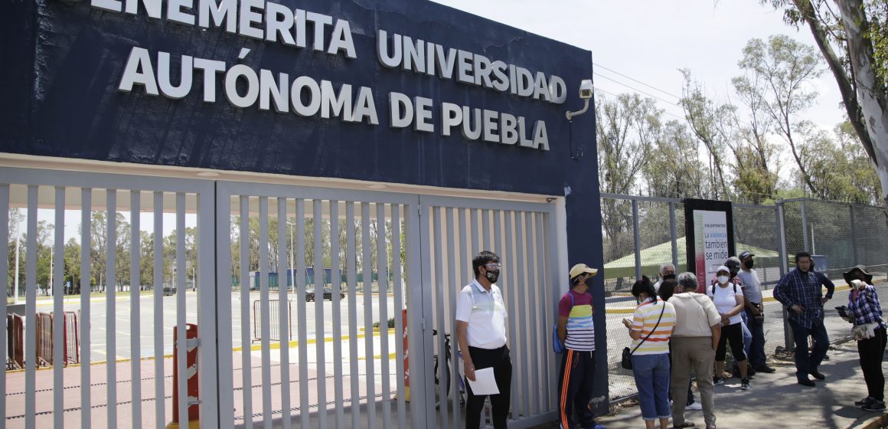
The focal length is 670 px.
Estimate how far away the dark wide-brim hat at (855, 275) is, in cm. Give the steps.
Edge pixels: (842, 276), (872, 275)
True size ≈ 34.3 cm
Size in pixels = √((872 − 842)² + (276 − 275)²) = 30 px
Depth = focal length × true size ÷ size in pixels = 670 × 34.3 ÷ 30 = 766.0 cm
